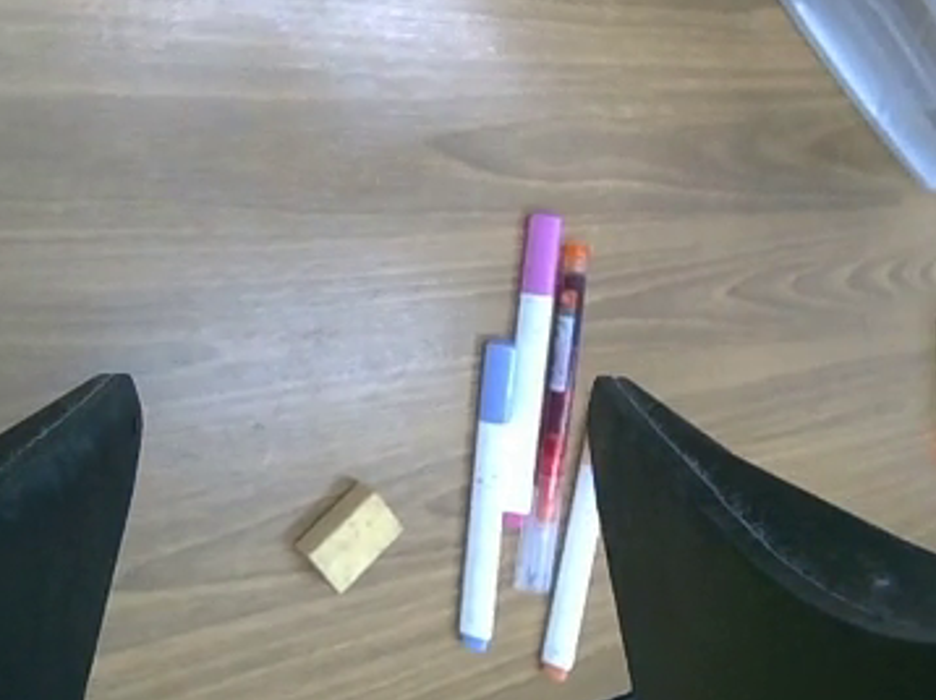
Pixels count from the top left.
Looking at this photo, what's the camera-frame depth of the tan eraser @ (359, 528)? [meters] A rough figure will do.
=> 0.36 meters.
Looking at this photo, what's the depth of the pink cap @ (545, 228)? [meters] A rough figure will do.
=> 0.39 meters.
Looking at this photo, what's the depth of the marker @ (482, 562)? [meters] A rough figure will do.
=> 0.40 meters.
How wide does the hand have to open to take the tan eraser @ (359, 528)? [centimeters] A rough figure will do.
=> 3 centimeters.
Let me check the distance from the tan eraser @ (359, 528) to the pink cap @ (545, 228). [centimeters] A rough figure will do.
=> 13 centimeters.
